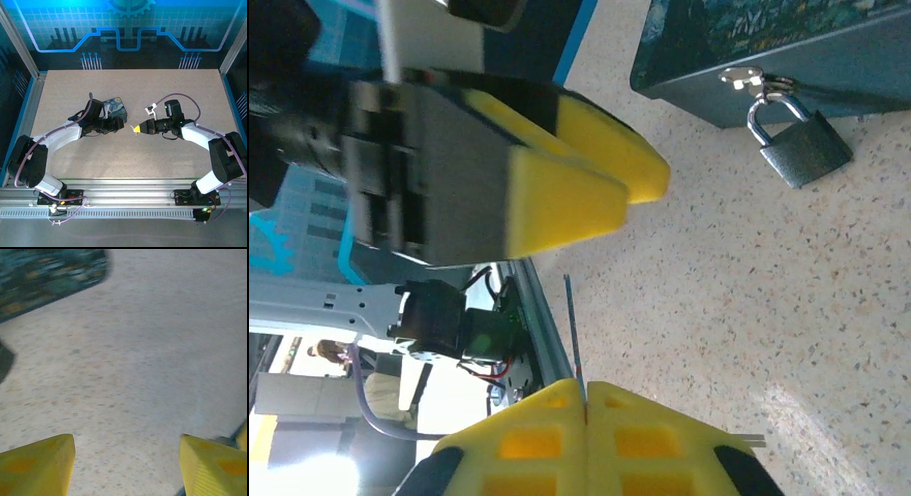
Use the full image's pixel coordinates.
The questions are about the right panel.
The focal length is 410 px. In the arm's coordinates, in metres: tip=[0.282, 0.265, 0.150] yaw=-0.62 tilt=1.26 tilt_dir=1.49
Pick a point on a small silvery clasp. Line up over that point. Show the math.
Small silvery clasp: pixel (744, 76)
Going straight down, the gripper lands at: (892, 426)
Error right in the picture ≈ 0.018 m, ignoring height (the point only appears left of the landing spot because of the viewpoint)
Error up in the picture ≈ 0.144 m
Picture right, in the arm's axes = (cos(yaw), sin(yaw)) = (cos(-0.62), sin(-0.62)) = (0.814, -0.581)
Picture up, in the arm's axes = (-sin(yaw), cos(yaw)) = (0.581, 0.814)
Move = error right * picture right + error up * picture up = 0.018 * (0.814, -0.581) + 0.144 * (0.581, 0.814) = (0.098, 0.107) m
New position = tip + move = (0.282, 0.265) + (0.098, 0.107) = (0.380, 0.372) m
Length of the move = sqrt(0.098^2 + 0.107^2) = 0.145 m
Already lined up (within 0.02 m)? 0.145 >= 0.02, so no
